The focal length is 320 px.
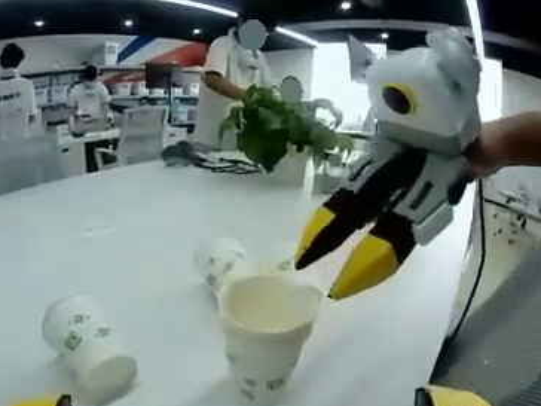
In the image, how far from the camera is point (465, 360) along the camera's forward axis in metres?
0.279

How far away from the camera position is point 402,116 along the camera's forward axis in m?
0.206

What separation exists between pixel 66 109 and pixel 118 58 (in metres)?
1.521

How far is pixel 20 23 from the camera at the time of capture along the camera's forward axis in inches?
120.53

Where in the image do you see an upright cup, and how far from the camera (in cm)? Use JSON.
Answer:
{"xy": [268, 335], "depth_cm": 19.4}

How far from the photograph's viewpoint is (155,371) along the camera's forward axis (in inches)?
9.87

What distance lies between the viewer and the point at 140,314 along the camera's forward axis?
331 mm

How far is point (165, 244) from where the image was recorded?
518 millimetres

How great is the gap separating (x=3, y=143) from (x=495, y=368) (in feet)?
4.477

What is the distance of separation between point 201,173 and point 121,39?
219.86 inches

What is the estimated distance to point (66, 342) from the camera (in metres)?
0.204

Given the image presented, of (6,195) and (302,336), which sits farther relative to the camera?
(6,195)

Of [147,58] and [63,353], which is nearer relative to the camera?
[63,353]

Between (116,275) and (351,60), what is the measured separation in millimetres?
2138

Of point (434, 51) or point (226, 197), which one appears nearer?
point (434, 51)

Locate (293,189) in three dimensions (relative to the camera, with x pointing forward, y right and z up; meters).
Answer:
(0.942, 0.069, 0.041)

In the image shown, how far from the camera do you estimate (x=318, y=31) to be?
18.439ft

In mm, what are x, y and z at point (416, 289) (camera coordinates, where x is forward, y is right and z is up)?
(437, 230, -125)
